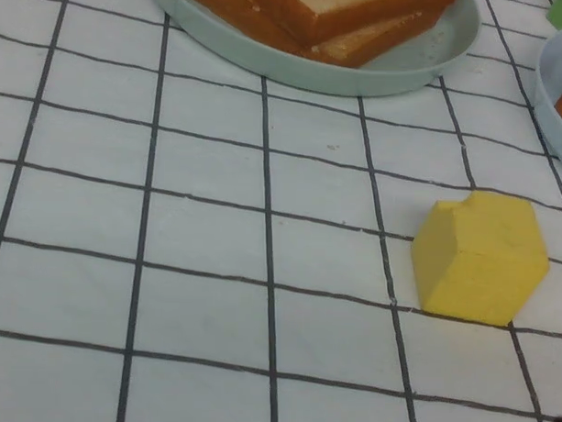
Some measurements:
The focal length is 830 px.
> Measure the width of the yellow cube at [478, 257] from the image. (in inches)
2.0 inches
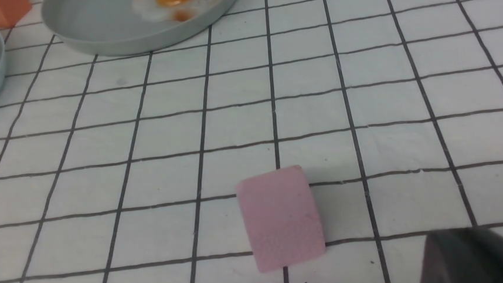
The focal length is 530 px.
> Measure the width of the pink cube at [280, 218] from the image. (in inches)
1.4 inches
